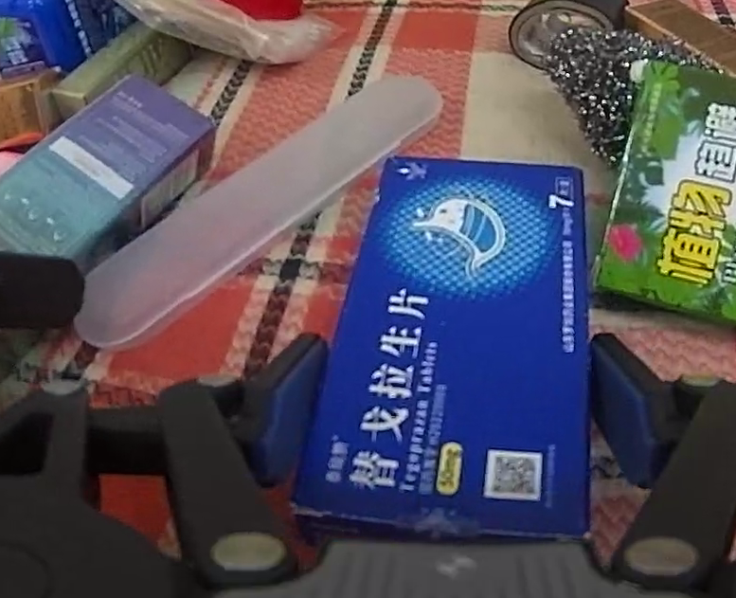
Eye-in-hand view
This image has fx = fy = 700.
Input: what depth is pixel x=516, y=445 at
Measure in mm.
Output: 117 mm from the camera.
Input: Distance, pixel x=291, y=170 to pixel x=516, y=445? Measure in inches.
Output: Close to 5.2 in.
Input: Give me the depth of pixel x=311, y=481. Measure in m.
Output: Its depth is about 0.115 m.
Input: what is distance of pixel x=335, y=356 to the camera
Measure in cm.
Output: The camera is 13.3 cm from pixel x=335, y=356.
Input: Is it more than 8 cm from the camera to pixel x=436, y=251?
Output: Yep
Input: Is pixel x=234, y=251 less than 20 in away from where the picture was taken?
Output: Yep
